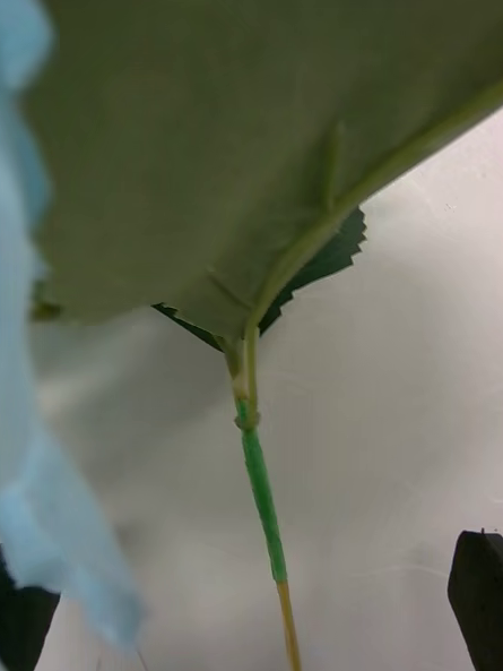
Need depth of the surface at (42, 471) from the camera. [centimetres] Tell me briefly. About 12.5 cm from the camera.
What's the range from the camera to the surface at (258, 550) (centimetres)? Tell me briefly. The surface at (258, 550) sits about 14.3 cm away.
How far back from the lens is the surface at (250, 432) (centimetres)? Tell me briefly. 14.9 cm from the camera.
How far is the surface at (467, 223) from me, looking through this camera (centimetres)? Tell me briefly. 19.7 cm, roughly.
